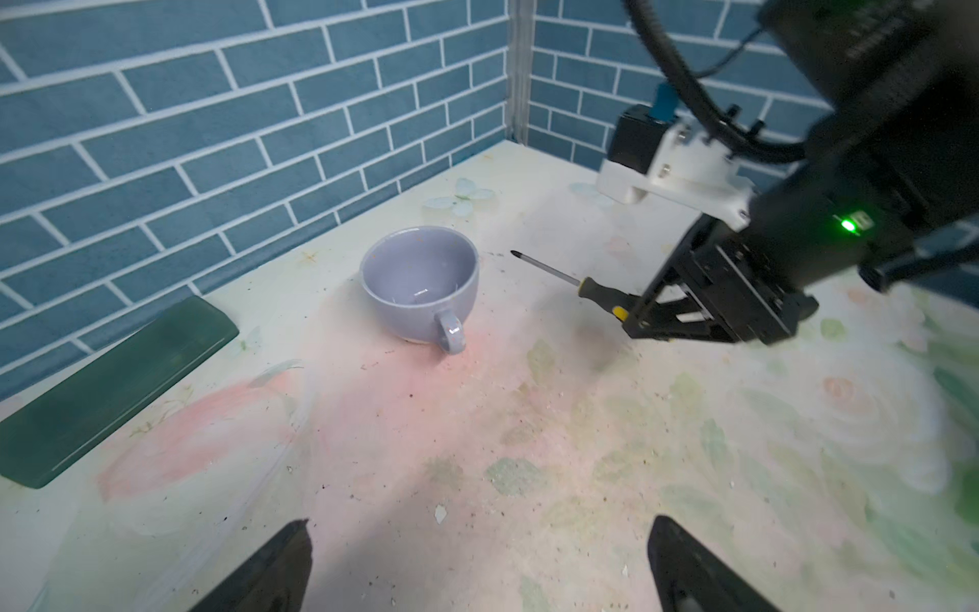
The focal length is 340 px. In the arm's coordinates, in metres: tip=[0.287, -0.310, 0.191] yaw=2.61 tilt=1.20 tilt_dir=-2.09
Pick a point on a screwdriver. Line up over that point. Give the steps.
Screwdriver: at (617, 302)
Going straight down, the gripper lands at: (482, 607)
Gap right in the picture ≈ 0.113 m
Gap up in the picture ≈ 0.172 m
Picture right, in the arm's axes = (cos(yaw), sin(yaw)) = (cos(2.61), sin(2.61)) = (-0.862, 0.507)
Picture up, in the arm's axes = (-sin(yaw), cos(yaw)) = (-0.507, -0.862)
Move = gap right × picture right + gap up × picture up = 0.113 × (-0.862, 0.507) + 0.172 × (-0.507, -0.862) = (-0.185, -0.091) m
New position = tip + move = (0.287, -0.310) + (-0.185, -0.091) = (0.102, -0.401) m
Distance to move = √((-0.185)² + (-0.091)²) = 0.206 m
Lined up before moving (within 0.02 m)? 0.206 ≥ 0.02, so no
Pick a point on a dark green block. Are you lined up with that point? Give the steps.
Dark green block: at (73, 417)
Going straight down, the gripper lands at: (482, 607)
Gap right in the picture ≈ -0.371 m
Gap up in the picture ≈ 0.133 m
Picture right, in the arm's axes = (cos(yaw), sin(yaw)) = (cos(2.61), sin(2.61)) = (-0.862, 0.507)
Picture up, in the arm's axes = (-sin(yaw), cos(yaw)) = (-0.507, -0.862)
Move = gap right × picture right + gap up × picture up = -0.371 × (-0.862, 0.507) + 0.133 × (-0.507, -0.862) = (0.252, -0.303) m
New position = tip + move = (0.287, -0.310) + (0.252, -0.303) = (0.539, -0.613) m
Distance to move = √(0.252² + (-0.303)²) = 0.394 m
Lined up (within 0.02 m)? 0.394 ≥ 0.02, so no
